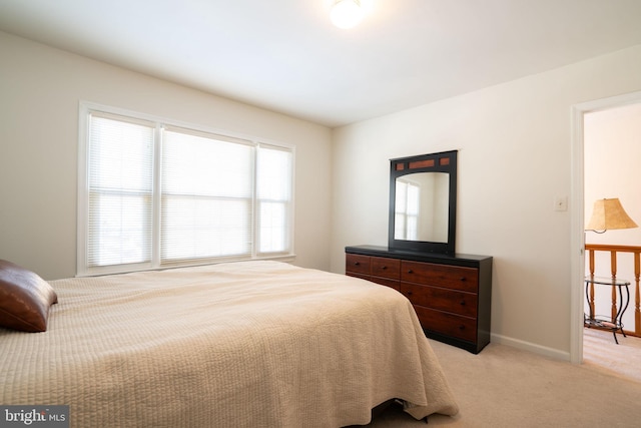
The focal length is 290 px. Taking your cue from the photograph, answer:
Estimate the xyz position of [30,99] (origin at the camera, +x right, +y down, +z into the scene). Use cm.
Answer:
(-235, -93, 237)

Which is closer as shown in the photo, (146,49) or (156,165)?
(146,49)

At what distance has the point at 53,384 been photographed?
0.82 meters

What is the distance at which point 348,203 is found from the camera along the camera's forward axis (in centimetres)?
443

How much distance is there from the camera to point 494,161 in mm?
3027

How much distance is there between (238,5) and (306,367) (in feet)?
7.23

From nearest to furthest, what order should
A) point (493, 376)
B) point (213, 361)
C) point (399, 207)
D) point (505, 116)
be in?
1. point (213, 361)
2. point (493, 376)
3. point (505, 116)
4. point (399, 207)

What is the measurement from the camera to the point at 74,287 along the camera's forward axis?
6.10 feet

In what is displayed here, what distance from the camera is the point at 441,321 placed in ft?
9.49

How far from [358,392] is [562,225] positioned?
7.98ft

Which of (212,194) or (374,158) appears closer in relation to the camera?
(212,194)

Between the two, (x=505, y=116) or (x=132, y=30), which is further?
(x=505, y=116)

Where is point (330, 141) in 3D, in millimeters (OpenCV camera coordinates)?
(152, -1152, 4668)

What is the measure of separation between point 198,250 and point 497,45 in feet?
11.2

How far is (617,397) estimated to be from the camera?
201 centimetres

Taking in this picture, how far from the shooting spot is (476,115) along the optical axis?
315 centimetres

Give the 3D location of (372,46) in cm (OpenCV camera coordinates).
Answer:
(42, -136, 237)

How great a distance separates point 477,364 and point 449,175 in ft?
6.30

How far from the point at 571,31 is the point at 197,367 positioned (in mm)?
3129

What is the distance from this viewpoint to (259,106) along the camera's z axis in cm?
375

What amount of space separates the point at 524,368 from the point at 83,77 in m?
4.53

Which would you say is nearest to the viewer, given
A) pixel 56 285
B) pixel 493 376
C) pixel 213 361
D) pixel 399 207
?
pixel 213 361

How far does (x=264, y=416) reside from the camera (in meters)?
1.12
